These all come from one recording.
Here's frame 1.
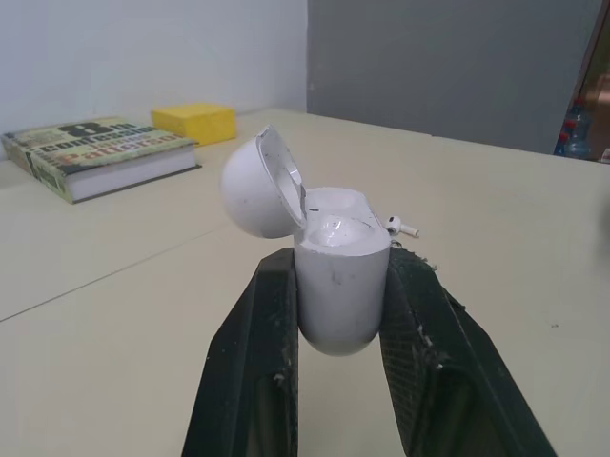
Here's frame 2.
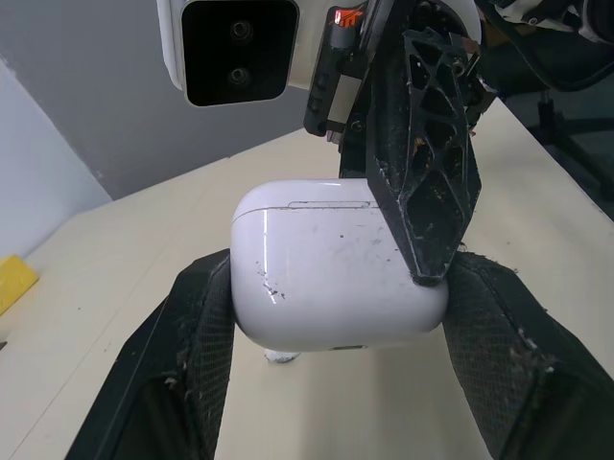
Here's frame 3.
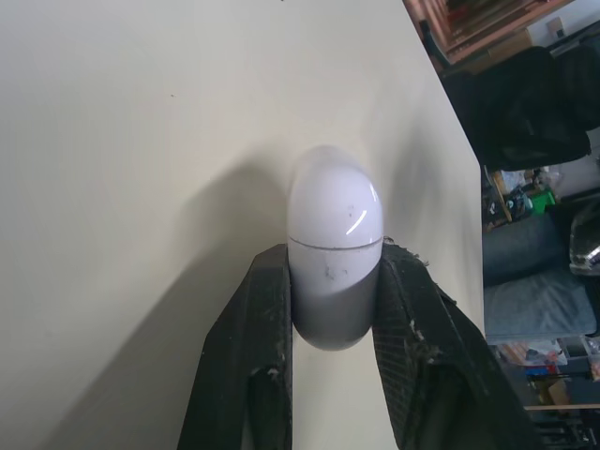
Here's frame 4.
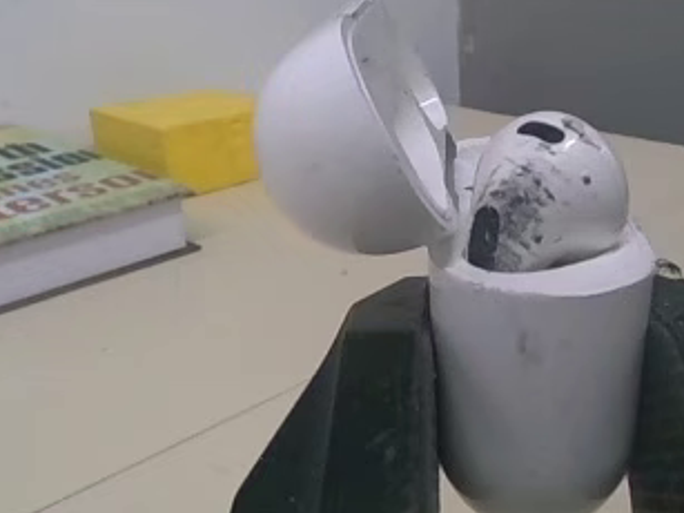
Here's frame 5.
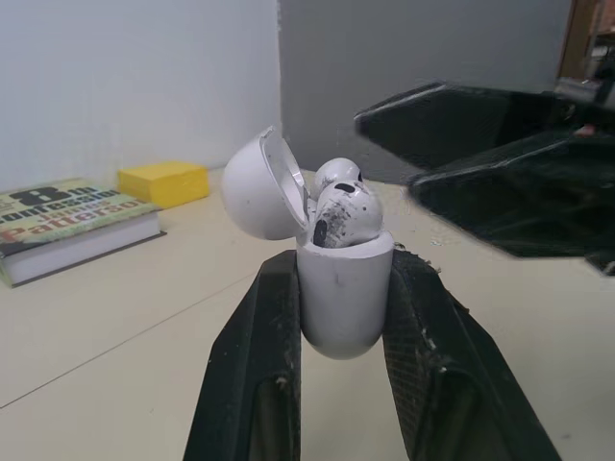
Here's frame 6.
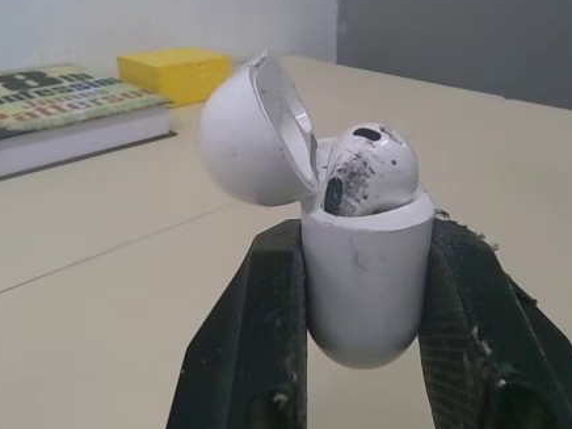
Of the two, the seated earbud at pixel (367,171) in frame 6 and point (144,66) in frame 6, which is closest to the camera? The seated earbud at pixel (367,171) in frame 6, I think.
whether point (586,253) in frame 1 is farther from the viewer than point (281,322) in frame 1 yes
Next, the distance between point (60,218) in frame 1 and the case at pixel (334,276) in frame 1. Around 0.372 metres.
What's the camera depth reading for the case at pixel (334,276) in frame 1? About 0.073 metres.
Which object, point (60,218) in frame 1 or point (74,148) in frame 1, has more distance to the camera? Probably point (74,148) in frame 1.
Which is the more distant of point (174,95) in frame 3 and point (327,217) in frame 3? It would be point (174,95) in frame 3.
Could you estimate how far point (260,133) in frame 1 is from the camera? Its depth is about 0.080 metres.
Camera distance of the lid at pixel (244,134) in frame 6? About 0.070 metres from the camera.
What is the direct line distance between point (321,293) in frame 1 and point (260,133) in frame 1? It comes to 0.036 metres.
